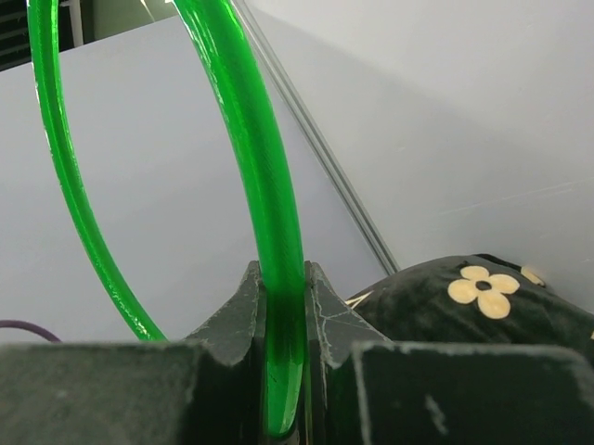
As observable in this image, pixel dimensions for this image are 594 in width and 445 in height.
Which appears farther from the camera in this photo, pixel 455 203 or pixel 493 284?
pixel 455 203

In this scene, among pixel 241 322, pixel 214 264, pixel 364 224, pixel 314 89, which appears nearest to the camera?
pixel 241 322

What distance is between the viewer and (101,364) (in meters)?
0.033

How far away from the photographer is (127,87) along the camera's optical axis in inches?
33.95

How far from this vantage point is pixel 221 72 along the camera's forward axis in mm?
95

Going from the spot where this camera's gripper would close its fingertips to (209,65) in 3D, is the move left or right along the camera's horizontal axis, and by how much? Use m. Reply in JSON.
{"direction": "left", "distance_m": 0.018}

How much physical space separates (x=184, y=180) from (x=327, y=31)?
43.5cm

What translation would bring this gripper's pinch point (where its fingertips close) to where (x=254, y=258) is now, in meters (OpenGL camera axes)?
(-0.094, -0.065, -0.770)

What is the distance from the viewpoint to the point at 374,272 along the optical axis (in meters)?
1.049

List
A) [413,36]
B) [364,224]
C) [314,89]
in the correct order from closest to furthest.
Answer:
[413,36] → [314,89] → [364,224]

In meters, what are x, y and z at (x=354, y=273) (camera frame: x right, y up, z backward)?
(0.145, -0.131, -1.024)

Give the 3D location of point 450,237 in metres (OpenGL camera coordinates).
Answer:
(0.324, -0.032, -0.847)

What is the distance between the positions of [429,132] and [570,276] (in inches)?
13.71

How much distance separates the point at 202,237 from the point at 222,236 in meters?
0.043

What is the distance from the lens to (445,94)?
0.689 meters

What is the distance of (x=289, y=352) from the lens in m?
0.117

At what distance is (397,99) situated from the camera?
0.773 meters

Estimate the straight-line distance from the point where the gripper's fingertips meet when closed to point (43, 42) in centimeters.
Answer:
13.2

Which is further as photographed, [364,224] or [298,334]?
[364,224]

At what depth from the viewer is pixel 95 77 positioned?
33.02 inches

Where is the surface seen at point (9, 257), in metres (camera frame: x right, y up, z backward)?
(-0.538, -0.065, -0.740)

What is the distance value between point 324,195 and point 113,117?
20.20 inches

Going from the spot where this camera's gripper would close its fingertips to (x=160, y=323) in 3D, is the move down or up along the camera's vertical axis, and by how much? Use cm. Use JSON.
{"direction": "down", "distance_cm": 18.9}

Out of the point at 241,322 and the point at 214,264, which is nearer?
the point at 241,322

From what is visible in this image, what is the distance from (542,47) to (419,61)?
0.654ft

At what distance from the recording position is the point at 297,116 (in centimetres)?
100.1

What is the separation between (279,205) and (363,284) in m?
0.957
